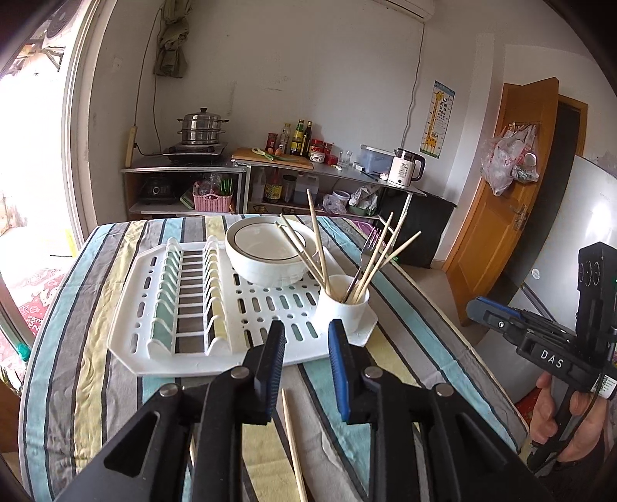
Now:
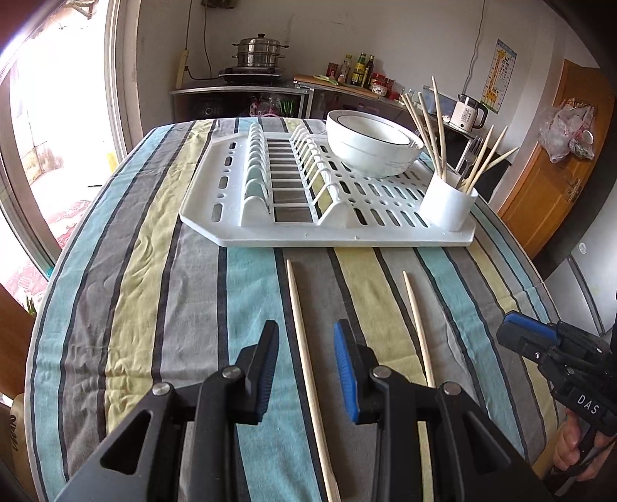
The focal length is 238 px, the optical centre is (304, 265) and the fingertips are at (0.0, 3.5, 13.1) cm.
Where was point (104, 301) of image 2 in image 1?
[66, 407]
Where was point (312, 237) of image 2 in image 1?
[202, 368]
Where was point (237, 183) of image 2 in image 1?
[150, 311]
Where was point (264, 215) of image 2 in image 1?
[164, 351]
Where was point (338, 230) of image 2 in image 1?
[225, 357]
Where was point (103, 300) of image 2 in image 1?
[66, 406]
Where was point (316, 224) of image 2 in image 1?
[206, 355]
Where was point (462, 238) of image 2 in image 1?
[357, 340]
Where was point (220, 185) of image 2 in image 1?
[138, 313]
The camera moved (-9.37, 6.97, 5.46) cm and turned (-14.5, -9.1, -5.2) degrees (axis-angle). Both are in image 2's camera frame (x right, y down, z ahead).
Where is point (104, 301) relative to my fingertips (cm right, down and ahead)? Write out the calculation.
Same point in image 1: (66, 407)
Lens distortion: too large to triangulate
Depth by eye ≈ 15.3 cm
Right of the camera ≈ -17.8 cm
Down from the camera ≈ 3.2 cm
Offset = (right, down, depth) − fingertips = (-17.8, 3.2, 15.3) − (0.0, 3.5, 13.1) = (-17.8, -0.3, 2.2) cm
If I closed now, would that point be between the fingertips? no
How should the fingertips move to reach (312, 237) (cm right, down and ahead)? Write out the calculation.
Same point in image 1: (202, 368)
Lens distortion: too large to triangulate
Depth by eye ≈ 22.3 cm
Right of the camera = (x − centre x) × depth / focal length = (312 − 304) × 22.3 / 238 = 0.7 cm
Down from the camera = (y − centre y) × depth / focal length = (237 − 265) × 22.3 / 238 = -2.6 cm
Offset = (right, down, depth) − fingertips = (0.7, -2.6, 22.3) − (0.0, 3.5, 13.1) = (0.7, -6.1, 9.2) cm
If I closed now, would that point be between the fingertips? no
